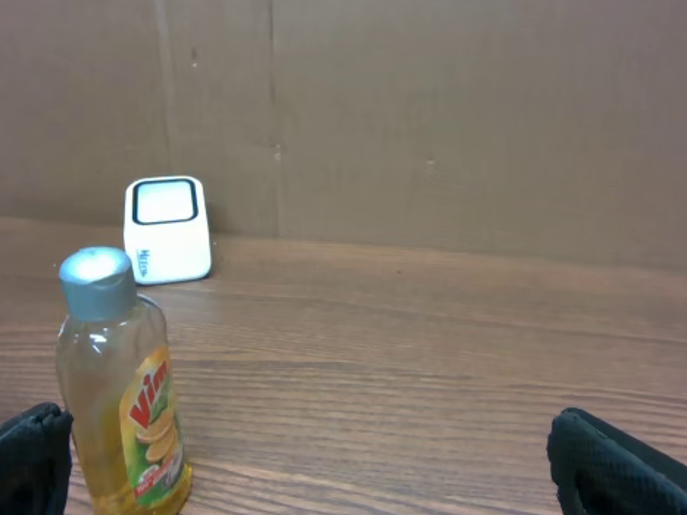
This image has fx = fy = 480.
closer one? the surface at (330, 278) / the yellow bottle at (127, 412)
yellow bottle at (127, 412)
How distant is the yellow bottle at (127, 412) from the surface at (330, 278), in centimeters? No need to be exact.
34
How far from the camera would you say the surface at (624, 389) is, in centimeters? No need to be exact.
39
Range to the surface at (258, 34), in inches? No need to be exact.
22
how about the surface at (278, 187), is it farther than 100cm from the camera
No
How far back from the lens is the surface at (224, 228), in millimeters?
667
